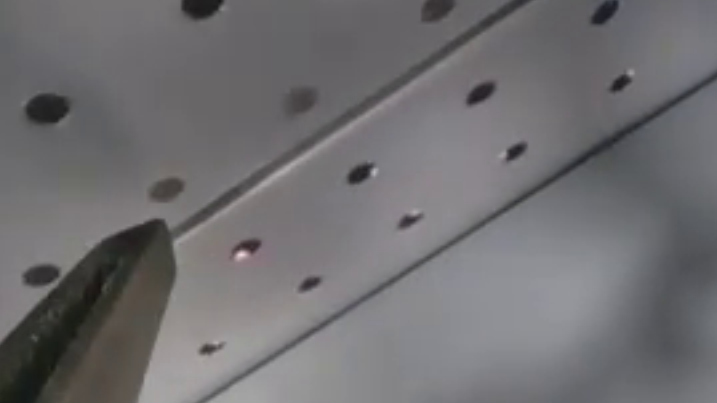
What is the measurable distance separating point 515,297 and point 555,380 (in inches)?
0.75

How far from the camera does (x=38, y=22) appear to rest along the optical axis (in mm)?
107

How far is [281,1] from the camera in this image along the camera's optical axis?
0.390 ft

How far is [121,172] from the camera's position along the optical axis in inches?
5.18

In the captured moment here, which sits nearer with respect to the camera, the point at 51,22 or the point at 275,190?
the point at 51,22

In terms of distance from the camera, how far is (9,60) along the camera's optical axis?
0.110 meters

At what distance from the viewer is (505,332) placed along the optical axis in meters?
0.175

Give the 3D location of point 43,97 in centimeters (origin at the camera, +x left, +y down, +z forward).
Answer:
(3.9, -1.3, 11.6)

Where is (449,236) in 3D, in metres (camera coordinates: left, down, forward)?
(-0.019, 0.008, 0.182)

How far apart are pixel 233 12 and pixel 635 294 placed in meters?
0.097

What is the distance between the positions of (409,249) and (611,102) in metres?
0.050

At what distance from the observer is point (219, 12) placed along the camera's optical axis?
0.381ft

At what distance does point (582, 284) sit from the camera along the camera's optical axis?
17.3 cm

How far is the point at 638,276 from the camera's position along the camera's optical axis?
0.170 meters

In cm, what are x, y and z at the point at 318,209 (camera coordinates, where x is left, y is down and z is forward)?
(0.7, 0.2, 15.8)

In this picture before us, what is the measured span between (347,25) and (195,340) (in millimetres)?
77

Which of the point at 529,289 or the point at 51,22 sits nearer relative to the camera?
the point at 51,22

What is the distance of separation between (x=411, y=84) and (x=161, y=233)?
4.6 cm

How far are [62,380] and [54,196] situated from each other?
0.042 meters

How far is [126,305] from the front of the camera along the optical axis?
11.0 cm

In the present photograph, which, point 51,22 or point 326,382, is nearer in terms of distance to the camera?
point 51,22
